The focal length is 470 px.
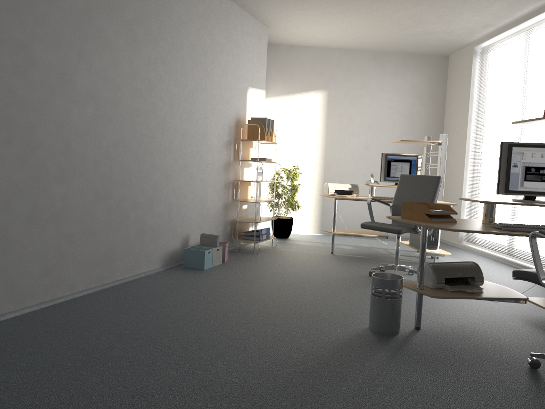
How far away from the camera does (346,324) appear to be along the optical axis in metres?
3.26

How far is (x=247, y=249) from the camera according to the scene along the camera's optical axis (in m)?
6.02

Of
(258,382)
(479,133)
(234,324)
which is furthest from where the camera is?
(479,133)

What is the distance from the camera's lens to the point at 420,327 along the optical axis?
10.7 feet

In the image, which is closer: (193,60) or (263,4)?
(193,60)

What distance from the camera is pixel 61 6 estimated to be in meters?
3.30

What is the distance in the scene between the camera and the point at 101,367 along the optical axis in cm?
239

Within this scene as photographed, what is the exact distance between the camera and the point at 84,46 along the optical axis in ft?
11.6

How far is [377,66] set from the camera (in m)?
7.57

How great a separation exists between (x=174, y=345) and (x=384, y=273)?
58.0 inches

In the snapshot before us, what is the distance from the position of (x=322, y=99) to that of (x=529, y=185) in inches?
181

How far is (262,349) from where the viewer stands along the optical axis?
8.95 feet

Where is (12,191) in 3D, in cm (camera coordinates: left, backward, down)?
(168, -305, -8)

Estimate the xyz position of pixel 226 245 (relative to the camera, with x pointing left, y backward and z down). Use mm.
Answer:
(508, -5206, 455)

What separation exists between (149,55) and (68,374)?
2903mm

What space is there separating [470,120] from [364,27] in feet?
6.94

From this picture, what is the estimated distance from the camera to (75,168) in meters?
3.53

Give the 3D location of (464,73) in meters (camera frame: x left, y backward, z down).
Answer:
(-2.89, -7.09, -1.96)

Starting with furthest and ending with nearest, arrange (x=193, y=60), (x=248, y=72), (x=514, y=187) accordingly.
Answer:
(x=248, y=72)
(x=193, y=60)
(x=514, y=187)

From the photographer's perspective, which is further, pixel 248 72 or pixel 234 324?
pixel 248 72

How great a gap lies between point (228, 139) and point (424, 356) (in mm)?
3714

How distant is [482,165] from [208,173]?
3.86 meters

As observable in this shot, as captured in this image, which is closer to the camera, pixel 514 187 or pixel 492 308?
pixel 514 187
